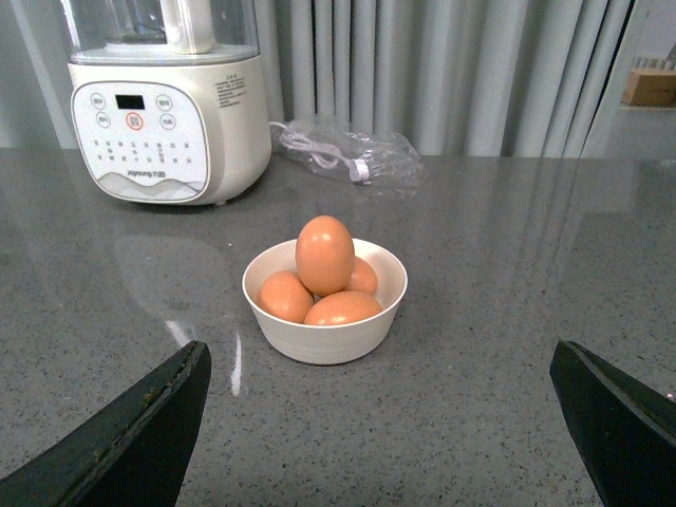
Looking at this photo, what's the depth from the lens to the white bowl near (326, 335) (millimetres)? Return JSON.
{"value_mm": 263}

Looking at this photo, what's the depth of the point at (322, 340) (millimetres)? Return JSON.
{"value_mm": 267}

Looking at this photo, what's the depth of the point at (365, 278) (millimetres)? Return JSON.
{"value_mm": 323}

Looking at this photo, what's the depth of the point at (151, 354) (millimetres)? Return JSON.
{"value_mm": 297}

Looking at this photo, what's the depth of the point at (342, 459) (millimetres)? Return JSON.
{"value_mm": 228}

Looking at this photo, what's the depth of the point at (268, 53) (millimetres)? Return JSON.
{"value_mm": 637}

